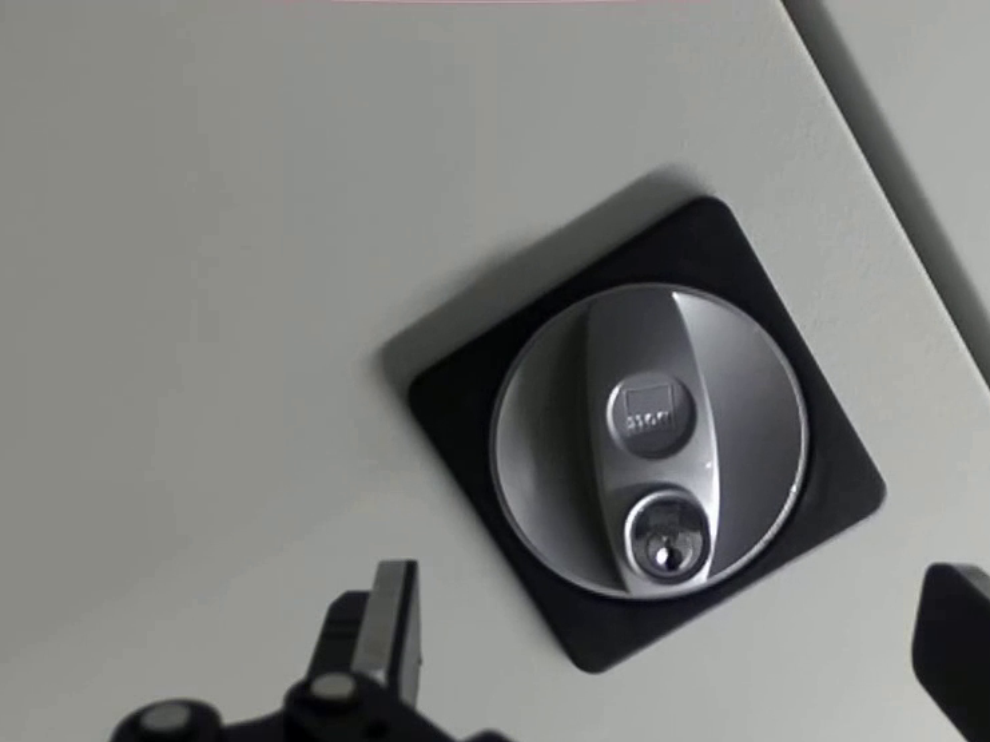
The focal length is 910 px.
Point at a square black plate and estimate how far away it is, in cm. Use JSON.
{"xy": [458, 400], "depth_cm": 21.6}
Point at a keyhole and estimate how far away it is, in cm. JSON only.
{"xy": [668, 552], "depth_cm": 21.0}
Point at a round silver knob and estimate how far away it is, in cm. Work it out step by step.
Pixel: (649, 443)
Opposite edges: (490, 441), (806, 441)
Apparent size = 806 - 490 = 316 px
True size: about 7.4 cm
Distance from the camera = focal length * true size / apparent size = 910 * 7.4 / 316 = 21.3 cm
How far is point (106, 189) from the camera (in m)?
0.21
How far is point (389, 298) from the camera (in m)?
0.21
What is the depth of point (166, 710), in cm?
11.1
